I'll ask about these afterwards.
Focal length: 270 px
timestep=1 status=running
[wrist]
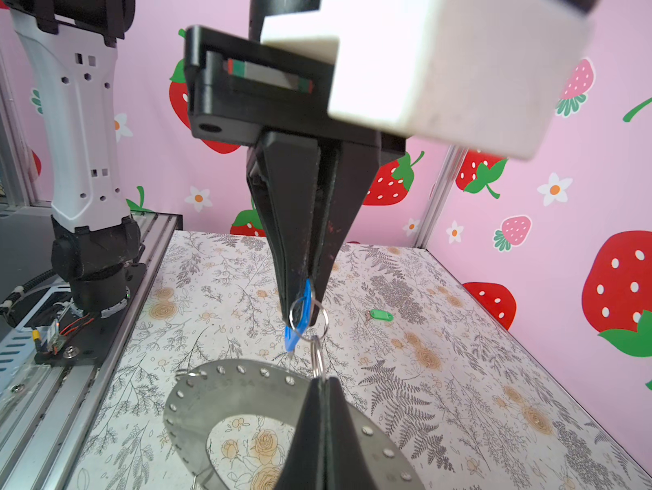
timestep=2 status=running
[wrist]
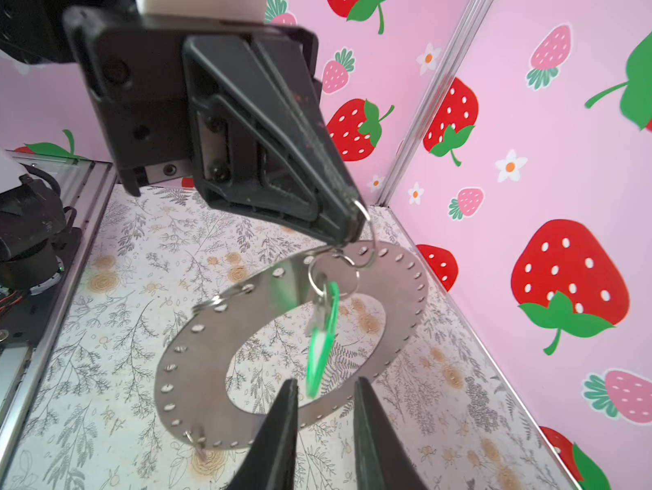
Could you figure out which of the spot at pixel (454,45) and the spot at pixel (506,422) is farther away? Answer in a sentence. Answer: It would be the spot at pixel (454,45).
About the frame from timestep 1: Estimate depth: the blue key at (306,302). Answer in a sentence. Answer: It's roughly 12.3 cm from the lens.
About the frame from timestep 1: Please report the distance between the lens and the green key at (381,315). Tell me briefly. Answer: Around 55.6 cm.
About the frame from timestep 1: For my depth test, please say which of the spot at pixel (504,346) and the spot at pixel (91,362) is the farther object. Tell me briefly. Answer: The spot at pixel (504,346), I'd say.
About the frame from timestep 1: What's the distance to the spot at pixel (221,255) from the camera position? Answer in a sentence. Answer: It's roughly 59.9 cm from the lens.
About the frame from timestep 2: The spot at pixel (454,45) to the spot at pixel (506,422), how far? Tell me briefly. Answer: About 75.7 cm.
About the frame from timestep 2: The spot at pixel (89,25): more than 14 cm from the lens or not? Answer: Nope
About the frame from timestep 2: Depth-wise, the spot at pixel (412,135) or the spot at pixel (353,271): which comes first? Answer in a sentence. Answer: The spot at pixel (353,271) is in front.
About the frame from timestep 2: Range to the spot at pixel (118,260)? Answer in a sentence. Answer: The spot at pixel (118,260) sits about 46.2 cm away.
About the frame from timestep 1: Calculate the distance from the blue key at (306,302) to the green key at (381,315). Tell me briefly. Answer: Just about 46.2 cm.
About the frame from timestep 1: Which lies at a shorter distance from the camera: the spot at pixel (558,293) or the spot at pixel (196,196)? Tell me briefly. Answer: The spot at pixel (558,293), I think.
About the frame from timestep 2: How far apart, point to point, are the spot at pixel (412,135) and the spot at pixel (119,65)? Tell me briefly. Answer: Around 79.5 cm, point to point.
